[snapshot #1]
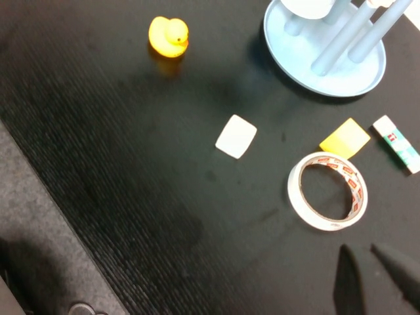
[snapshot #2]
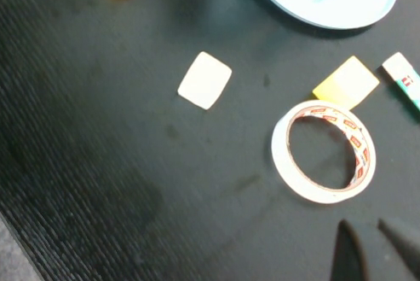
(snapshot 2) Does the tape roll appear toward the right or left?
right
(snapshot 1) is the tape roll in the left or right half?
right
